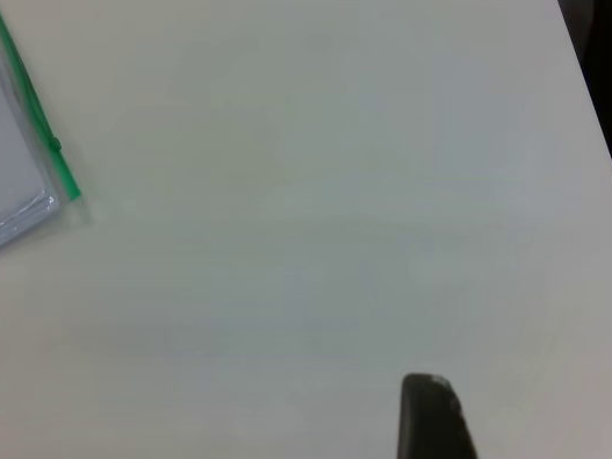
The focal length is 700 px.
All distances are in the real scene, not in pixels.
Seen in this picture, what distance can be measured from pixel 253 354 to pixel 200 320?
47 mm

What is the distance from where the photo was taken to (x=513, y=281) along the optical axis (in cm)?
53.2

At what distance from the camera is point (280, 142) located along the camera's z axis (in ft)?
1.95

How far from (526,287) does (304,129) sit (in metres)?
0.22

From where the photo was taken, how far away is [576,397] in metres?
0.49

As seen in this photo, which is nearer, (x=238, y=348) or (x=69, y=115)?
(x=238, y=348)

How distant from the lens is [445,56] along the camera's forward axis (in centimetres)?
65.1

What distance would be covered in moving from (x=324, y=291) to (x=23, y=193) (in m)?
0.25

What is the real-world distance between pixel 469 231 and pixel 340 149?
0.412 ft

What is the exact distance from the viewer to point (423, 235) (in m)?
0.55

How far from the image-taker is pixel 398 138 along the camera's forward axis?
600mm

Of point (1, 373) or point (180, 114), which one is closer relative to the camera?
point (1, 373)

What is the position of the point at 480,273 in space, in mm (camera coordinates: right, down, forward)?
(130, 33, 535)

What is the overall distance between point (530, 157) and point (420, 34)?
6.37 inches

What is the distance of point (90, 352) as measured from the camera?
0.49 m

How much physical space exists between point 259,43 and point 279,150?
125 millimetres

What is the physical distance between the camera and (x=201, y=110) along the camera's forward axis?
61.1 cm

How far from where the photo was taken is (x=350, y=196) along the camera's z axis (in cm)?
56.8

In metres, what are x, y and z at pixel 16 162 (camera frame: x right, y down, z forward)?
(-0.238, -0.056, 0.577)

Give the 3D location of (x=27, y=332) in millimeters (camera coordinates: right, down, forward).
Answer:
(-200, 74, 502)
